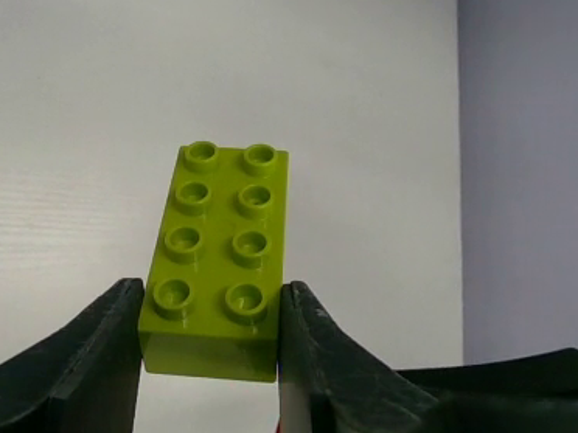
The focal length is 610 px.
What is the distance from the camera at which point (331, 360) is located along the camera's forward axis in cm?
9.5

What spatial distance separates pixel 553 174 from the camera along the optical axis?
751mm

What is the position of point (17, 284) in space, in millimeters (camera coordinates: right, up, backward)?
(-158, -40, -339)

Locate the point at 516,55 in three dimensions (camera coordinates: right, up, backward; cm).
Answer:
(27.9, 19.9, -78.1)

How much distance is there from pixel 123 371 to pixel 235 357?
24 millimetres

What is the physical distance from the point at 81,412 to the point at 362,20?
1.954 ft

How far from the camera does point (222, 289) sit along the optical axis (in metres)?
0.133

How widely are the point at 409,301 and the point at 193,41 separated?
379 millimetres

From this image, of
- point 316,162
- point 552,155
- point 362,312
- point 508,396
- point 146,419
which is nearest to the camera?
point 508,396

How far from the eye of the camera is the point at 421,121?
0.714m

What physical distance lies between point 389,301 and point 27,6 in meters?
0.451

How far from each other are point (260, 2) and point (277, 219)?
1.324 ft

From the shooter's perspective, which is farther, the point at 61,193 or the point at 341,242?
the point at 341,242

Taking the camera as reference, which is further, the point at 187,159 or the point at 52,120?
the point at 52,120

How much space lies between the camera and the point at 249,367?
131 mm

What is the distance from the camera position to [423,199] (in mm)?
712

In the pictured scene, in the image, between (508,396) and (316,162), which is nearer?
(508,396)

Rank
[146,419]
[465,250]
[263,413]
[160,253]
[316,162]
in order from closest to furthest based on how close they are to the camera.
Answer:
[160,253] < [146,419] < [263,413] < [316,162] < [465,250]

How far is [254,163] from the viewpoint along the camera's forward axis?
0.157m

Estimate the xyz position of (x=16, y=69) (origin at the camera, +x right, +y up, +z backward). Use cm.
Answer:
(-16.0, 8.7, -34.3)

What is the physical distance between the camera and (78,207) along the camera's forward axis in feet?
1.221

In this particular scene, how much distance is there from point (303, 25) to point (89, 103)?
0.244 metres

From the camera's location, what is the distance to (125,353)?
0.394 ft
